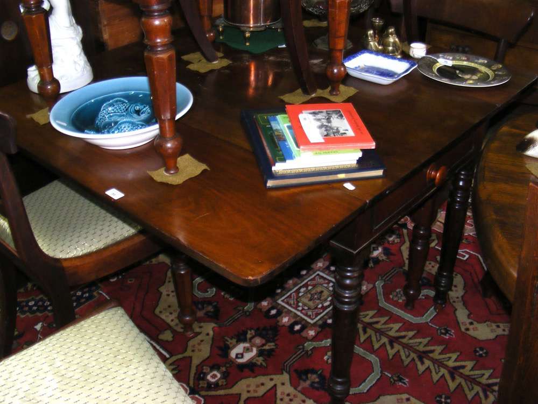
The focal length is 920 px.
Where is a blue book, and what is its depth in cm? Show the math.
Position in the image: (310, 174)
Edge pixels: (250, 144), (382, 176)
Apparent size = sqrt((382 - 250)**2 + (176 - 144)**2) = 136 px
Actual size ~ 29.8 cm
Distance from the camera = focal length * actual size / apparent size = 920 * 29.8 / 136 = 201.6 cm
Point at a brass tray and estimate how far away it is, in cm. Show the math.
Position in the image: (464, 70)
Edge pixels: (418, 64), (511, 75)
Apparent size = sqrt((511 - 418)**2 + (75 - 64)**2) = 94 px
Actual size ~ 25.7 cm
Distance from the camera = focal length * actual size / apparent size = 920 * 25.7 / 94 = 251.5 cm
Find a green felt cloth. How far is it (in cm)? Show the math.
Position in the image: (254, 40)
Edge pixels: (217, 37), (285, 41)
Apparent size = sqrt((285 - 217)**2 + (41 - 37)**2) = 68 px
Actual size ~ 20.5 cm
Distance from the camera = focal length * actual size / apparent size = 920 * 20.5 / 68 = 277.4 cm
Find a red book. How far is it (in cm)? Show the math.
Position in the image: (328, 127)
Edge pixels: (288, 115), (375, 142)
Apparent size = sqrt((375 - 288)**2 + (142 - 115)**2) = 91 px
Actual size ~ 20.7 cm
Distance from the camera = focal length * actual size / apparent size = 920 * 20.7 / 91 = 209.3 cm
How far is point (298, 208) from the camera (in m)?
1.95
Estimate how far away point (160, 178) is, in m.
2.03
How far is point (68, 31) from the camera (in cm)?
236.5
